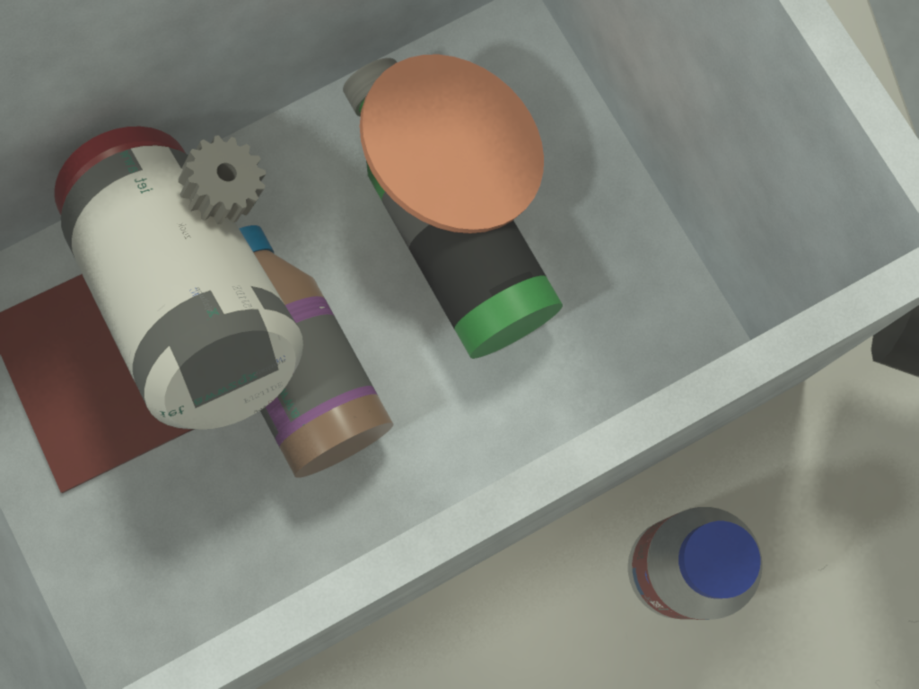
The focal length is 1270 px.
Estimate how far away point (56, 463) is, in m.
0.598
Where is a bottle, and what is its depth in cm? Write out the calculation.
Pixel: (695, 565)
Opposite edges: (695, 508), (695, 619)
Apparent span = 619 − 508 = 111 px
True span ≈ 4.5 cm
Distance from the camera = focal length × true span / apparent span = 1270 × 4.5 / 111 = 51.5 cm
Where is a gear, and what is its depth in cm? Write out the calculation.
Pixel: (222, 179)
Opposite edges: (202, 219), (239, 146)
Apparent span = √((239 − 202)² + (219 − 146)²) = 82 px
True span ≈ 3.4 cm
Distance from the camera = focal length × true span / apparent span = 1270 × 3.4 / 82 = 52.7 cm
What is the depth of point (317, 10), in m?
0.566
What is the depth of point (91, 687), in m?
0.580
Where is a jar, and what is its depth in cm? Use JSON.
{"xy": [174, 283], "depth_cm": 49.7}
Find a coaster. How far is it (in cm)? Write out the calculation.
Pixel: (451, 143)
Opposite edges: (381, 74), (520, 212)
Apparent span = √((520 − 381)² + (212 − 74)²) = 196 px
True span ≈ 9.0 cm
Distance from the camera = focal length × true span / apparent span = 1270 × 9.0 / 196 = 58.3 cm
